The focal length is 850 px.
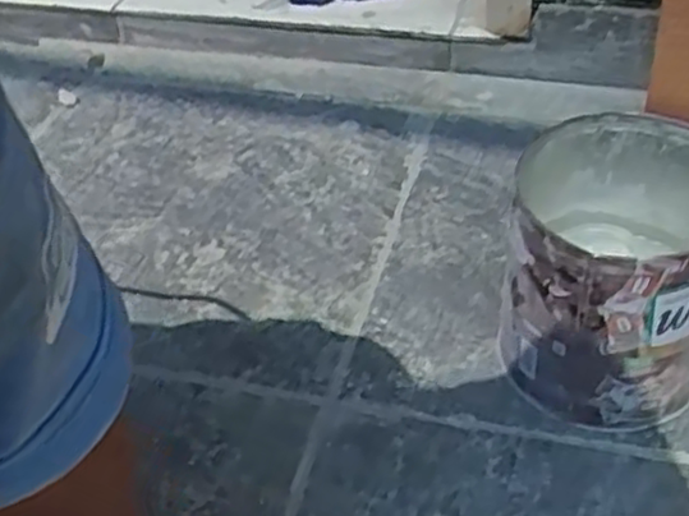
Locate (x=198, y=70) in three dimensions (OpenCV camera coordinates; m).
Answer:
(-0.167, -0.215, 0.988)

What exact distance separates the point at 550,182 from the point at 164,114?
472 mm

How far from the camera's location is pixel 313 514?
0.538 metres

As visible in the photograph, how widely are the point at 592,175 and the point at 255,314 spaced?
0.279 meters

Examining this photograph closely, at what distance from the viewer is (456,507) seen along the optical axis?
0.533 metres

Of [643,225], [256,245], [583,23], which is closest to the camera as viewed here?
[643,225]

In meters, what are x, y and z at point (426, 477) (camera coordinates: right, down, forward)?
(0.053, 0.141, 0.549)

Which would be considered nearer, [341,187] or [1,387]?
[1,387]

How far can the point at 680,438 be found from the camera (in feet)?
1.846

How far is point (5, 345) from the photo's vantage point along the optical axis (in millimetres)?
208

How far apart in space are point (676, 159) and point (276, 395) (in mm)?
325

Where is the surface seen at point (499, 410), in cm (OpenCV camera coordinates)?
(10.7, 10.5, 58.4)

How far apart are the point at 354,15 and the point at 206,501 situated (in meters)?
0.590

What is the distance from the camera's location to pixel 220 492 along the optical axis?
1.816ft

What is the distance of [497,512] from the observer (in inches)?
20.85

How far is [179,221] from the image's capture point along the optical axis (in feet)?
2.536

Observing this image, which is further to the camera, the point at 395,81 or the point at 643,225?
the point at 395,81

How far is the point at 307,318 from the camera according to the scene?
667 millimetres

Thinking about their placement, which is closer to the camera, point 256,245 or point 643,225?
point 643,225

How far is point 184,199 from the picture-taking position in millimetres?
796

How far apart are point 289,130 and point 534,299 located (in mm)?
408

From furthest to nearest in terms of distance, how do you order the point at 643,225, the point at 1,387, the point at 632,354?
the point at 643,225, the point at 632,354, the point at 1,387

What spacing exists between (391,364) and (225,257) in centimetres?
18.7
